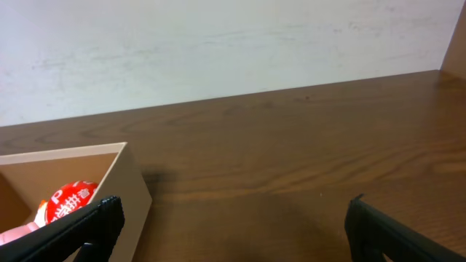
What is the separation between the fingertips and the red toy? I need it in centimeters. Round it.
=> 23cm
